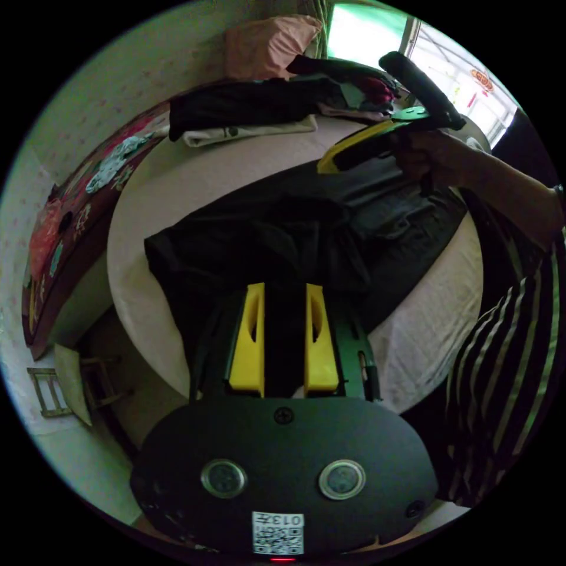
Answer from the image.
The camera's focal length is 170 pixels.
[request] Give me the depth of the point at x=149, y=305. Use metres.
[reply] 0.219 metres
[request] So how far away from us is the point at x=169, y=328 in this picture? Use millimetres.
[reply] 213 millimetres
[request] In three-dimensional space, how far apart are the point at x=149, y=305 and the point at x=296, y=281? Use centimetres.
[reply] 24.4 centimetres
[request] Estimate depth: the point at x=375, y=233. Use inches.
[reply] 10.0 inches
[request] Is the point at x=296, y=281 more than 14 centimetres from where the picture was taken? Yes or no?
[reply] yes
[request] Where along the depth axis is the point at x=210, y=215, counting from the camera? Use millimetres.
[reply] 251 millimetres
